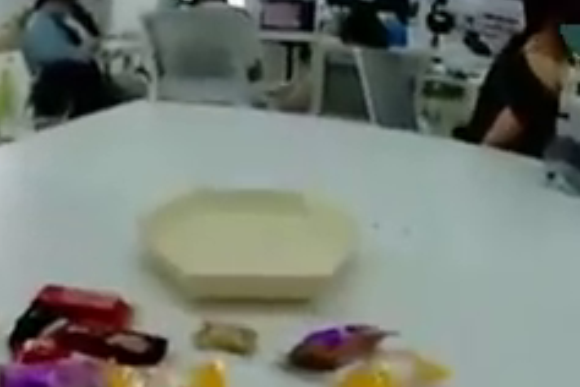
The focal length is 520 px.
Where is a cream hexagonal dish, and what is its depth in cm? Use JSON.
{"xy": [226, 246], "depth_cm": 50.6}
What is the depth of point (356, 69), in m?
1.792
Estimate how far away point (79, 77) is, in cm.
250.5
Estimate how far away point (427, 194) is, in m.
0.699
